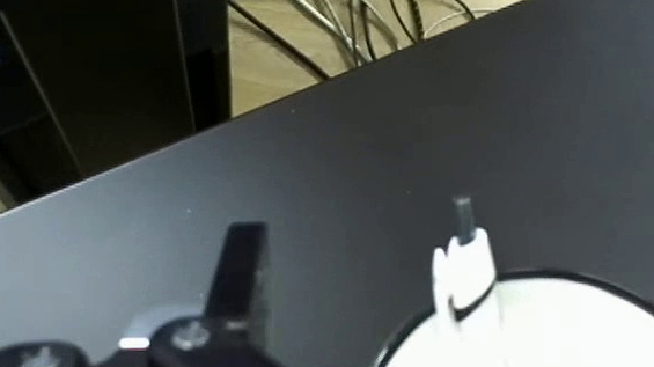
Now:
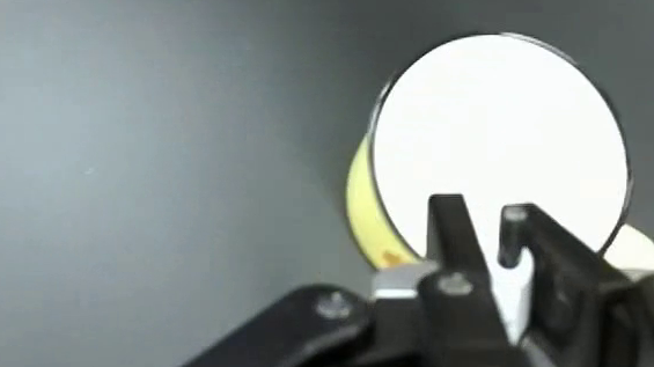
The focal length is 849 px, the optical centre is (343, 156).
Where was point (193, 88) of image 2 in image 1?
out of view
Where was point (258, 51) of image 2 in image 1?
hidden
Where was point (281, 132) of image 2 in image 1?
out of view
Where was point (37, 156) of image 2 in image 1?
out of view
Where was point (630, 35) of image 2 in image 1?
out of view
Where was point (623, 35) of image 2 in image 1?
out of view
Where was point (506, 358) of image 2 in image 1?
on the gripper
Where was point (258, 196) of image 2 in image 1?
out of view
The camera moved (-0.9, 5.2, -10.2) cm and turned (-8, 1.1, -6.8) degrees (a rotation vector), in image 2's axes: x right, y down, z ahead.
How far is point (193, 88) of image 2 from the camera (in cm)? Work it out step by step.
Match in image 1: out of view, so can't triangulate
Depth ≈ 37.5 cm
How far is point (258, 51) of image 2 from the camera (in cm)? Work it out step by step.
Match in image 1: hidden, so can't triangulate
Depth ≈ 38.4 cm
